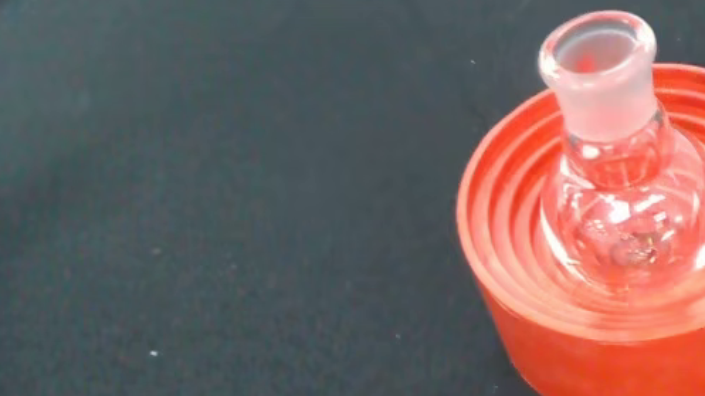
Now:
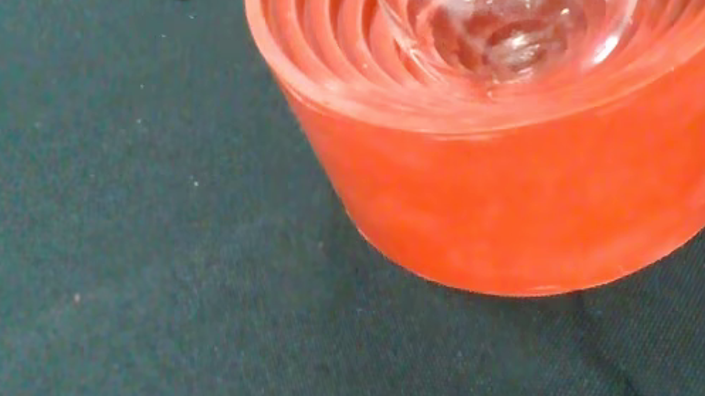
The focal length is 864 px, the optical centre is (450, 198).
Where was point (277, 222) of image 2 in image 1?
[461, 368]
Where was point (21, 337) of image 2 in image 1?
out of view
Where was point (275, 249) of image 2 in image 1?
[463, 389]
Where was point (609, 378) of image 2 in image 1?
out of view
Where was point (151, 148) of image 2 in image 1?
[360, 307]
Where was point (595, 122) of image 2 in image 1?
[704, 335]
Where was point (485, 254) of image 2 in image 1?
out of view
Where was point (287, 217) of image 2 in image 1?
[468, 365]
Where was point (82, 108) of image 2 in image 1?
[304, 273]
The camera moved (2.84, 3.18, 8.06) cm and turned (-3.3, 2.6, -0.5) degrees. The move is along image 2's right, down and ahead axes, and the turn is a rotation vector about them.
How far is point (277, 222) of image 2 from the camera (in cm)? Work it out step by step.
Same point in image 1: (461, 368)
Lens distortion: small
Without the rotation = (461, 368) rotated by (3.3, -2.6, 0.5) degrees = (421, 317)
Shift in x = 421 - 277 = 144 px
Pixels from centre = 421 - 450 = -29 px
Depth = (focal length * move right - pixels from centre * move ahead) / shift = (864 * 2.84 - (-29) * 8.06) / 144 = (2453.76 - (-233.74)) / 144 = 2687.5 / 144 = 18.7 cm
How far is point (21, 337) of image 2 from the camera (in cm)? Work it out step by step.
Same point in image 1: out of view, so can't triangulate
Depth ~ 18.5 cm
